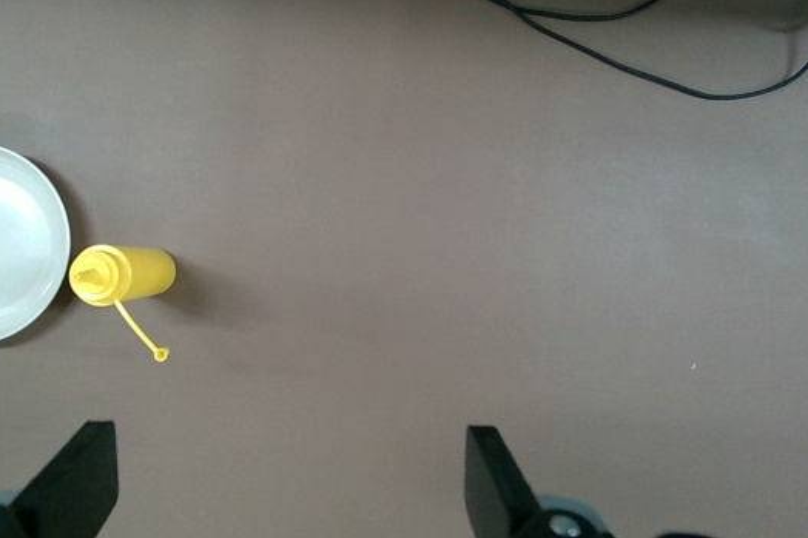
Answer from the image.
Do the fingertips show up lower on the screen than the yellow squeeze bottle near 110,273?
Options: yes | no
yes
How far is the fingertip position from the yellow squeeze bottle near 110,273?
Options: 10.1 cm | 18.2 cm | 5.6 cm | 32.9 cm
32.9 cm
